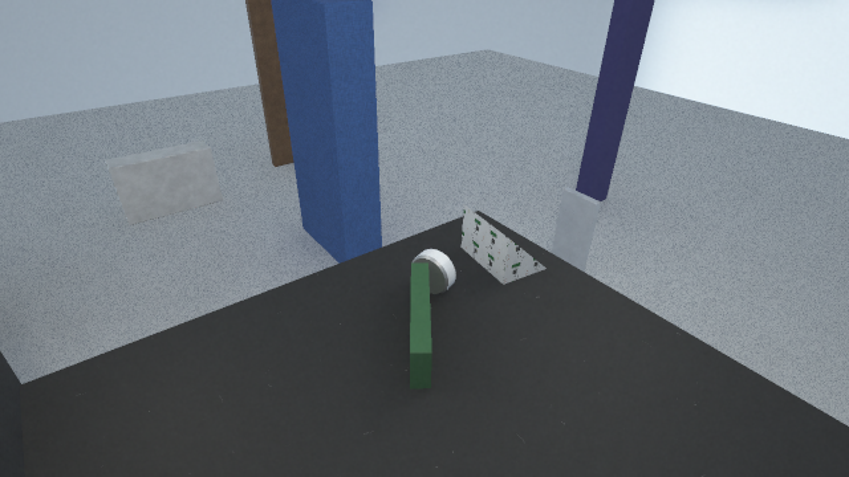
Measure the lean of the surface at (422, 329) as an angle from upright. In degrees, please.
90 degrees.
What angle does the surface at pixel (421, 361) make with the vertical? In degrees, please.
0 degrees.
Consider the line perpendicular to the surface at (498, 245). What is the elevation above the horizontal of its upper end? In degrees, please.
0 degrees.
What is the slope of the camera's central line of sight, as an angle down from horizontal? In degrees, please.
32 degrees.
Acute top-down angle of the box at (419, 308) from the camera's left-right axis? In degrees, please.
89 degrees.
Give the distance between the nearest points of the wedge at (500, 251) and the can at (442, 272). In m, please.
0.099 m.
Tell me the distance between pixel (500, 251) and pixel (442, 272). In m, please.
0.133 m.
